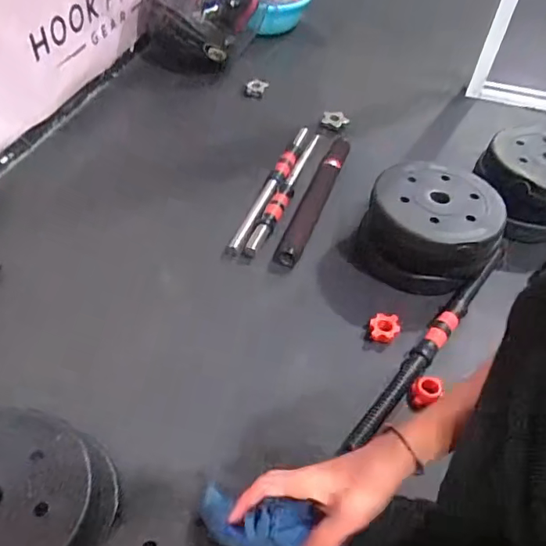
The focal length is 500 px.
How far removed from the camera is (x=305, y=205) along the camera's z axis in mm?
949

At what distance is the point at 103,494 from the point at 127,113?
1.08 metres

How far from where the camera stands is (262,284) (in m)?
0.84

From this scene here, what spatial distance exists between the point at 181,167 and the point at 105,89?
0.28 metres

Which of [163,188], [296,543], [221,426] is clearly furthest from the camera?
[163,188]

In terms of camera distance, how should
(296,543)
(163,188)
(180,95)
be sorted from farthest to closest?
(163,188), (180,95), (296,543)

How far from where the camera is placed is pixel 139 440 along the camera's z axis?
2.487ft

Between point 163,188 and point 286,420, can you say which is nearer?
point 286,420

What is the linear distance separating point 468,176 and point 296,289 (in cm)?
36.5

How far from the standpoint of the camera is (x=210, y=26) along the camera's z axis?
1268 mm

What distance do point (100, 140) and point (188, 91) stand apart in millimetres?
284

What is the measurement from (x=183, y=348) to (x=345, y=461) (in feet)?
1.24

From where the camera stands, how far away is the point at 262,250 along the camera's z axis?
0.89 m

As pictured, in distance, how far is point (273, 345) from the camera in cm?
77.9

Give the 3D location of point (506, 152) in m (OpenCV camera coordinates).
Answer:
(0.443, -0.229, 0.943)

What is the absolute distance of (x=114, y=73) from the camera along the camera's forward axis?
1.31 metres

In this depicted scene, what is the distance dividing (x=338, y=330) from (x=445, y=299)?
20.3 cm

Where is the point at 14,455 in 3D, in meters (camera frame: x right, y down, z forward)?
(-0.285, 0.201, 0.547)

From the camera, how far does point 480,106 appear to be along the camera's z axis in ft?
4.25

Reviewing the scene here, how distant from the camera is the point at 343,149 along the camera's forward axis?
43.56 inches

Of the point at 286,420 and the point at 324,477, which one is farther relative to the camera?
the point at 286,420

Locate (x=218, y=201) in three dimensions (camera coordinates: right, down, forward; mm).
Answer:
(-158, -209, 1448)

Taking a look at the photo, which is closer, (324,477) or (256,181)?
(324,477)
